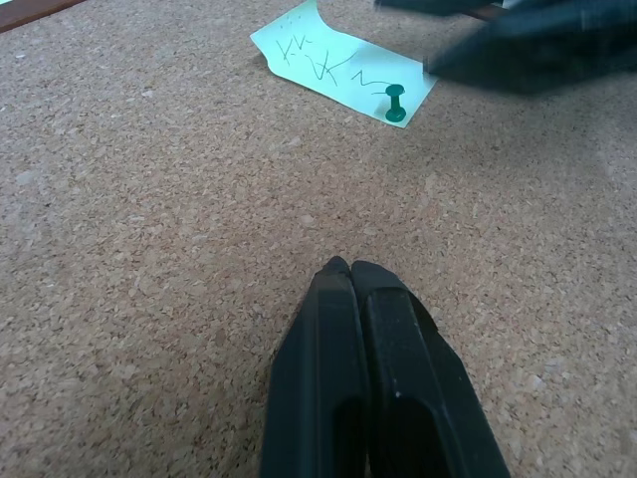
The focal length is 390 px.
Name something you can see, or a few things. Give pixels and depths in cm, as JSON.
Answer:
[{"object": "green pushpin", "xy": [397, 103], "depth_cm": 15.0}]

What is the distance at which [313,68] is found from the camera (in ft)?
0.549

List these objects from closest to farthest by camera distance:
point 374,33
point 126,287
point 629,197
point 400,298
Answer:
1. point 400,298
2. point 126,287
3. point 629,197
4. point 374,33

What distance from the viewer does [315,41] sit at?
180mm

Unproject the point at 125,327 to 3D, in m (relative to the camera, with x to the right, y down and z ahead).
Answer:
(-0.046, 0.020, 0.094)

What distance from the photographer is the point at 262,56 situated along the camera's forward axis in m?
0.171

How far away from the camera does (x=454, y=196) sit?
0.425 ft

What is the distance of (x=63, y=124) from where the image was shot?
0.134 metres

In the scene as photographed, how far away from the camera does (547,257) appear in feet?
0.386

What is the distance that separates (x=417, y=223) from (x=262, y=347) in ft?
0.198

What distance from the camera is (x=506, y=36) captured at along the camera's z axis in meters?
0.094

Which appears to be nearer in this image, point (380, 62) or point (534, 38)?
point (534, 38)

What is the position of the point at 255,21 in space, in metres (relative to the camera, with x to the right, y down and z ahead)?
(-0.031, -0.109, 0.190)

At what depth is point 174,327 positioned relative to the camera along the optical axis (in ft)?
0.311

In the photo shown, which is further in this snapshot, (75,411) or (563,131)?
(563,131)

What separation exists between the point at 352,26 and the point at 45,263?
0.173m

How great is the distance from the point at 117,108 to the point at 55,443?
0.366 ft

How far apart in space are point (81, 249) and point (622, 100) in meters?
0.225
